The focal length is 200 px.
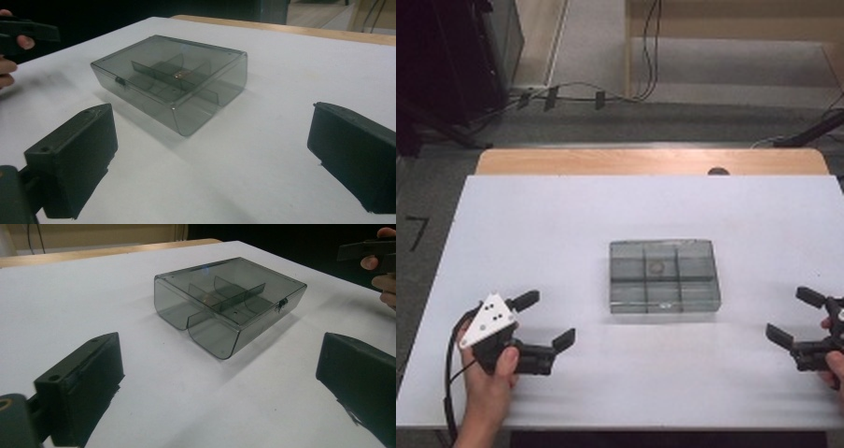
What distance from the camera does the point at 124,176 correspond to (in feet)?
0.612

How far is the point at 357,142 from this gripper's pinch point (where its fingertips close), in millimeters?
63

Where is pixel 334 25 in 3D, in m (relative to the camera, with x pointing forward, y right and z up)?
(2.166, 1.465, 0.928)

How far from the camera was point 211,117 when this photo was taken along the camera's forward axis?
23.4cm

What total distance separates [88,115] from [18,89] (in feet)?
1.340

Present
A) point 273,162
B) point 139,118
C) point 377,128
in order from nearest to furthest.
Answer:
point 377,128
point 273,162
point 139,118

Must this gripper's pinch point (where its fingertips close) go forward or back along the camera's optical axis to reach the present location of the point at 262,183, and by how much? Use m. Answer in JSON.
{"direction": "forward", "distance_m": 0.050}

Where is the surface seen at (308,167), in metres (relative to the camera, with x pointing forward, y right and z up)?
(0.167, 0.092, -0.046)

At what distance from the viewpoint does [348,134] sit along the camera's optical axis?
0.233 feet

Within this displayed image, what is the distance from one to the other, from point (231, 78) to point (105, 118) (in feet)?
0.572

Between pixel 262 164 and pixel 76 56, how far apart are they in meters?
0.473

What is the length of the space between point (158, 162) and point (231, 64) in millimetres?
130

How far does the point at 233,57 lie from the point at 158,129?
0.424ft

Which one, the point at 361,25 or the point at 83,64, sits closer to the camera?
the point at 83,64

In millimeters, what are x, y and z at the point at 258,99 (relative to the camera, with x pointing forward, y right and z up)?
(248, 75, 15)

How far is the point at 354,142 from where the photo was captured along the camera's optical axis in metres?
0.069

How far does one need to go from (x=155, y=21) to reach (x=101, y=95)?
398mm

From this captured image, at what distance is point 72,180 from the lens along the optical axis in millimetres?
64

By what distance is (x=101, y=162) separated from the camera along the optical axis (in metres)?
0.080

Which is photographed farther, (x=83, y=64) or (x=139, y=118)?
(x=83, y=64)

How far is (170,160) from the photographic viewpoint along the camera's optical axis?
194mm

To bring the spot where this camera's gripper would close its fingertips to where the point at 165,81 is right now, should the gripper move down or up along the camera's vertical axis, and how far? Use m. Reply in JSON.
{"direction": "up", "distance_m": 0.049}

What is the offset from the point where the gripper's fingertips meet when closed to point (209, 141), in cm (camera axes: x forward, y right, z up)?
(9.3, 0.3, -2.3)

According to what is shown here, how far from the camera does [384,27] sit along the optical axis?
1.113 m

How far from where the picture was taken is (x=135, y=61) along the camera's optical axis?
33.6 centimetres

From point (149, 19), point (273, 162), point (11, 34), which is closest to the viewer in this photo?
point (273, 162)

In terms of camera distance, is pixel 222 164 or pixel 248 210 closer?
pixel 248 210
